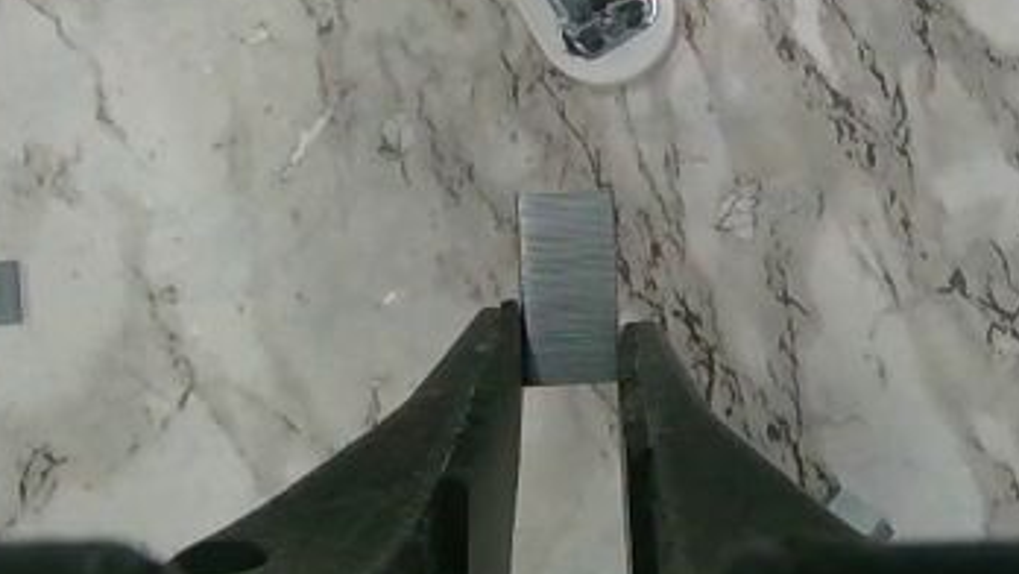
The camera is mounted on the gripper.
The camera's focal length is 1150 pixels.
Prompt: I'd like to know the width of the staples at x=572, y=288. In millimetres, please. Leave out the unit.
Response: 12

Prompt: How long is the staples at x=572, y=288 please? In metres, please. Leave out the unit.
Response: 0.025

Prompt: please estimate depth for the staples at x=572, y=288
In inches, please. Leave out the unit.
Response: 5.8

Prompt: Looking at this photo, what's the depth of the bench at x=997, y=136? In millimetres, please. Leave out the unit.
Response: 217

